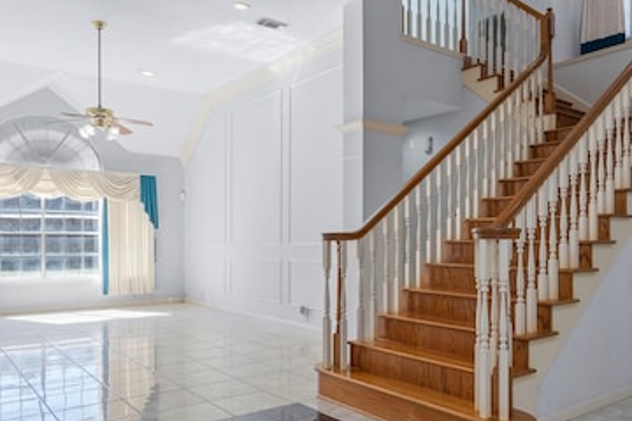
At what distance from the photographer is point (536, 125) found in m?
5.14

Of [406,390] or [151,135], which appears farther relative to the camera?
[151,135]

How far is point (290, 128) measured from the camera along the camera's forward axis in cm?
698

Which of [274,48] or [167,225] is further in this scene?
[167,225]

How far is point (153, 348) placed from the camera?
5.84 metres

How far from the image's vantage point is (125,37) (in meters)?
6.48

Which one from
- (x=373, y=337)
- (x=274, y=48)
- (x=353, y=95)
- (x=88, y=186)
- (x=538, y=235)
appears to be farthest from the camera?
(x=88, y=186)

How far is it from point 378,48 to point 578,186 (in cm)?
259

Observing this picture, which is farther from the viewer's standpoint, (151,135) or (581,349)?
(151,135)

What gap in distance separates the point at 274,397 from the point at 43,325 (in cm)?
478

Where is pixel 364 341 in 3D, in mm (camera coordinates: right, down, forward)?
(361, 957, 3968)

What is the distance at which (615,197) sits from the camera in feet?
12.3

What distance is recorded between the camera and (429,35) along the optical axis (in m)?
5.81

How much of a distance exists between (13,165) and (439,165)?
704 centimetres

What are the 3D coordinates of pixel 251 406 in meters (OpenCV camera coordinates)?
(-0.43, 1.34, 3.79)

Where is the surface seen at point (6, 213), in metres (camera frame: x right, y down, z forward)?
(-4.68, 0.06, 9.04)

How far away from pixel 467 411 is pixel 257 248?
5086 millimetres

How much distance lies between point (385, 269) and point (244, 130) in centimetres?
448

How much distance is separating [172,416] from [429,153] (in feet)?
15.0

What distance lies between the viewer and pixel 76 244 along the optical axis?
956 cm

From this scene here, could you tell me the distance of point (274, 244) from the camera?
7314mm

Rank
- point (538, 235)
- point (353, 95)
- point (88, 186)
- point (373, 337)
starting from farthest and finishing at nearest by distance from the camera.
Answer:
point (88, 186) → point (353, 95) → point (373, 337) → point (538, 235)

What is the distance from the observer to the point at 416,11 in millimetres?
5730
